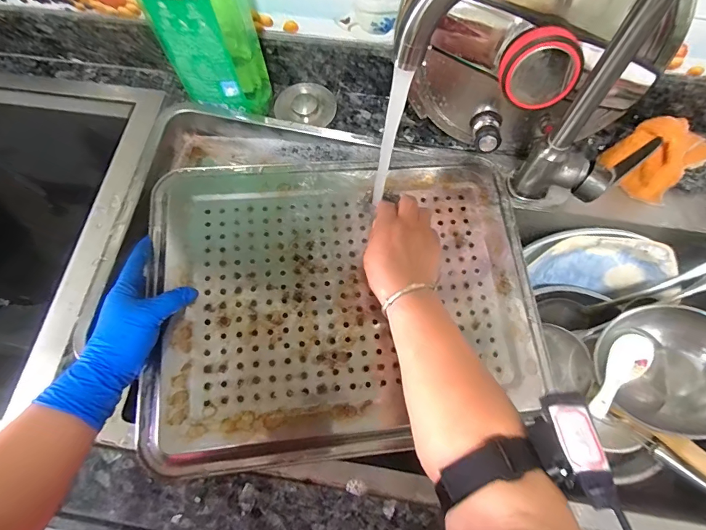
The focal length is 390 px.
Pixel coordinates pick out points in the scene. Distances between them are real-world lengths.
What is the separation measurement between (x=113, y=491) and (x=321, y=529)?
21.6 cm

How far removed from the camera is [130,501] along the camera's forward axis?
397 mm

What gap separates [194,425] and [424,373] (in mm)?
224

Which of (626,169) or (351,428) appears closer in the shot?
(351,428)

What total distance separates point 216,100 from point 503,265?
0.413 metres

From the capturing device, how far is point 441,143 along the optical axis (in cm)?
53.7

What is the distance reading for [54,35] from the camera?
554mm

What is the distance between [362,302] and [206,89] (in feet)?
1.082

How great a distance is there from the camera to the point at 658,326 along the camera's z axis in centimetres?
47.8

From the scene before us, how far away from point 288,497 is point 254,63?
493mm

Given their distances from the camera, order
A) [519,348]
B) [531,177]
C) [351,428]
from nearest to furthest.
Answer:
1. [351,428]
2. [519,348]
3. [531,177]

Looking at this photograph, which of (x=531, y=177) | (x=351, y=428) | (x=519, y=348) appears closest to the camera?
(x=351, y=428)

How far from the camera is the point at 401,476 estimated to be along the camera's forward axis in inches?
15.88

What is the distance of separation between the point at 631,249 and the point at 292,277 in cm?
43.4

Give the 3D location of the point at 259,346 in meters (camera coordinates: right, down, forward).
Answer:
(-0.097, 0.084, 0.404)

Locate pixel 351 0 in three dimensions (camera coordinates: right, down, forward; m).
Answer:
(-0.002, -0.307, 0.455)

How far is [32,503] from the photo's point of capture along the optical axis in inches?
11.83

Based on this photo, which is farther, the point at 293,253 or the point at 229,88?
the point at 229,88

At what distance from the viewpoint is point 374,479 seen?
403mm

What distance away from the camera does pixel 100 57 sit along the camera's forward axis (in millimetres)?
576

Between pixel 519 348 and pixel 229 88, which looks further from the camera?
pixel 229 88

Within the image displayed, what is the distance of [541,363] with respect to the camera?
434 mm

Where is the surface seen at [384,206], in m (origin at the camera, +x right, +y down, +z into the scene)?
(0.034, -0.064, 0.423)
